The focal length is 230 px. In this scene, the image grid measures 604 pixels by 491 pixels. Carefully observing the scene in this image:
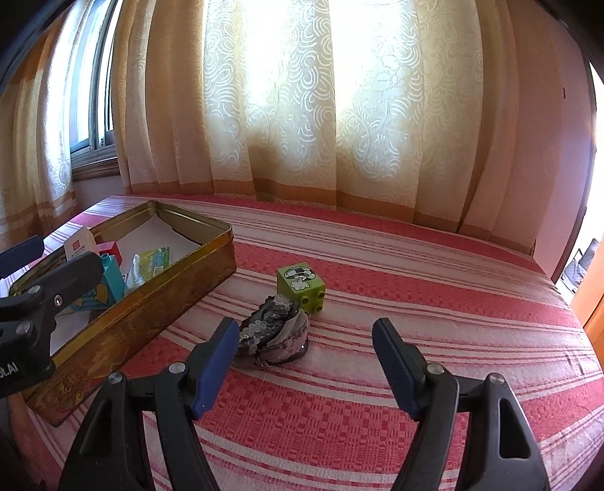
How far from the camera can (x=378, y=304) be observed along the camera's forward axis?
22.8 cm

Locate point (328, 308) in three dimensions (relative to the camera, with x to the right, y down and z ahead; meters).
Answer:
(0.023, 0.047, 0.220)

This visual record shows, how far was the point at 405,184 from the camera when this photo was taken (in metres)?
0.370

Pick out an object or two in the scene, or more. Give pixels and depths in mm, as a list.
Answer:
- gold tin (150, 302): 156 mm
- sequinned pouch (272, 332): 152 mm

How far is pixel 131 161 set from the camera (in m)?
0.432

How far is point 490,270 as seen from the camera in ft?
0.982

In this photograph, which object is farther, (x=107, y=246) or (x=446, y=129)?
(x=446, y=129)

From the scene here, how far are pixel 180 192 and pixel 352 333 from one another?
1.575ft

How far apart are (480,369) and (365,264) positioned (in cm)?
18.8

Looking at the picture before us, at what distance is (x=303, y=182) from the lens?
410 millimetres

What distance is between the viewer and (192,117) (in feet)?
1.154

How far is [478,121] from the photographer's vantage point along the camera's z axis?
0.854 feet

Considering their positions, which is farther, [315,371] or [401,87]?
[401,87]

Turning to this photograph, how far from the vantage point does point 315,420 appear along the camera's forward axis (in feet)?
0.421

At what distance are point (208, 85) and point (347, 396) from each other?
0.483m

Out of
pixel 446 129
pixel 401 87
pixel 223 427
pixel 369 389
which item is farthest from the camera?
pixel 446 129

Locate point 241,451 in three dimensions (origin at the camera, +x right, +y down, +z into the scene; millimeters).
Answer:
(-40, 119, 104)

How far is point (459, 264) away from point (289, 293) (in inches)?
10.97
